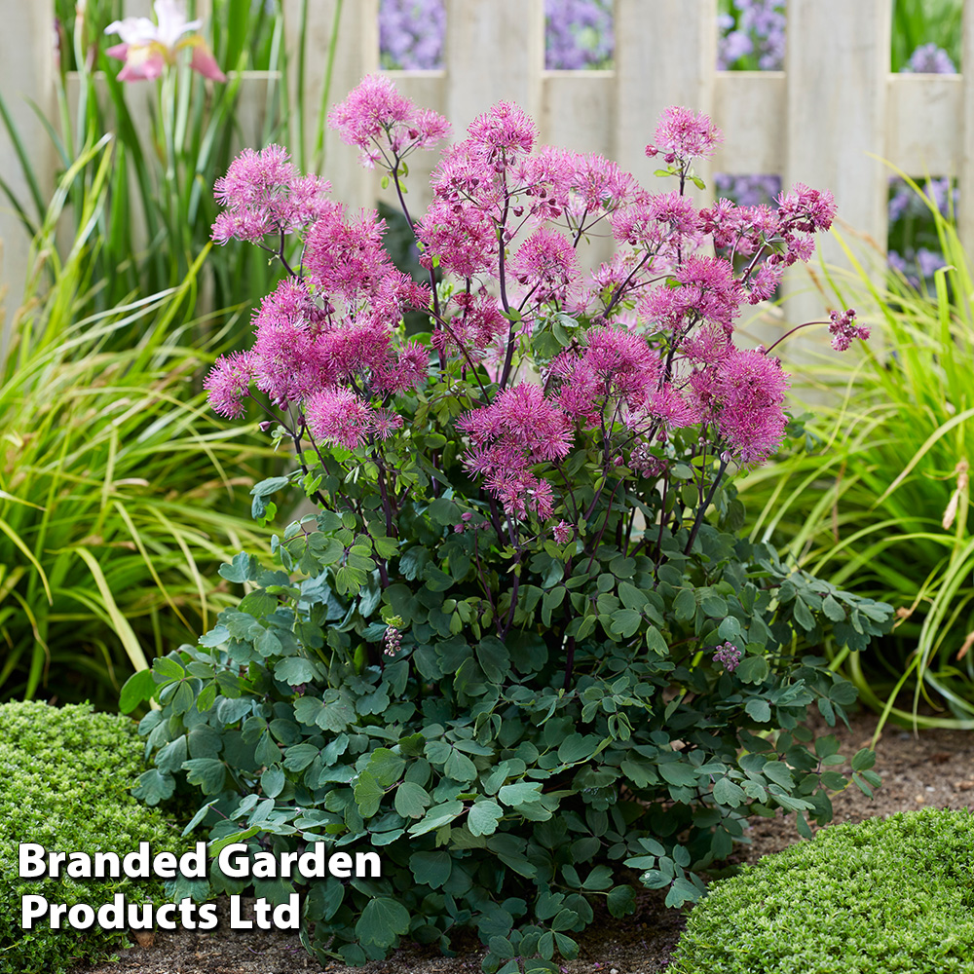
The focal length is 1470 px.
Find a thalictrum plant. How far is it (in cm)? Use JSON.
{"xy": [505, 547], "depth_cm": 103.3}
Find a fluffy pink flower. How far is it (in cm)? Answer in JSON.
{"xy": [516, 447], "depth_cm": 96.6}
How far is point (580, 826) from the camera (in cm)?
105.1
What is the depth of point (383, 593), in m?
1.041
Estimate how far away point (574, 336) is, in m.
1.032
